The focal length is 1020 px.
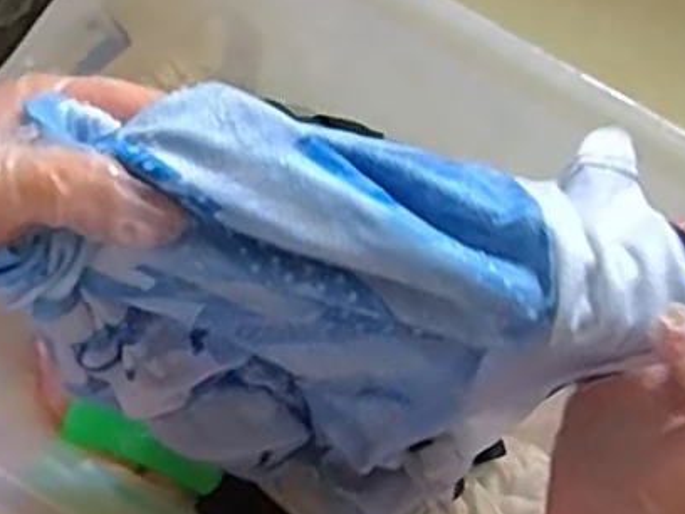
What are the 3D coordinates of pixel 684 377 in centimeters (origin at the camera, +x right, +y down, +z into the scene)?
(10.1, 3.6, 29.4)

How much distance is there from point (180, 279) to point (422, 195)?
3.28 inches

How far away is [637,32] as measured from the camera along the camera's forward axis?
2.837ft

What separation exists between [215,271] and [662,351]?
14.3 centimetres

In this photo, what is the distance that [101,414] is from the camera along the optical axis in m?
0.68

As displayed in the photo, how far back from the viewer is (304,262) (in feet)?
1.08

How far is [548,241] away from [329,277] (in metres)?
0.07

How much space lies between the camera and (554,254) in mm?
313

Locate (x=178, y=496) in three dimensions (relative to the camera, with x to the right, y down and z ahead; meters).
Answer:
(-0.103, 0.154, 0.693)

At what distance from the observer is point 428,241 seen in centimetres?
31.4

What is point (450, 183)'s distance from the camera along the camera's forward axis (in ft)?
1.07

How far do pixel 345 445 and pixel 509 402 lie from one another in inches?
4.54

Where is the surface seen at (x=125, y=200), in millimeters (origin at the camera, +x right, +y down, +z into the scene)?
(-62, -17, 310)

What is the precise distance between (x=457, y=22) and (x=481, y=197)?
287mm

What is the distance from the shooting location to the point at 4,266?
0.32 m

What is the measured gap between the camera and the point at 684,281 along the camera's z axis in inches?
12.25

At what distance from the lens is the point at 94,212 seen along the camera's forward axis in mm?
308

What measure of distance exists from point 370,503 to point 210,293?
0.35 metres
